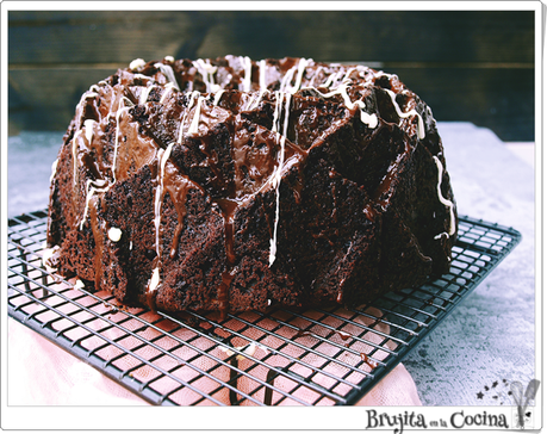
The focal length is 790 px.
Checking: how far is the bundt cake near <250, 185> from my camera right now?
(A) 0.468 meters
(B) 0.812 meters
(A) 0.468 meters
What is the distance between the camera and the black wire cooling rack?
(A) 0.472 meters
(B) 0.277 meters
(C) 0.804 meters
(A) 0.472 meters
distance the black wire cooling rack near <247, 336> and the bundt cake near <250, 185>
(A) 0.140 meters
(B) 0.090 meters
(B) 0.090 meters
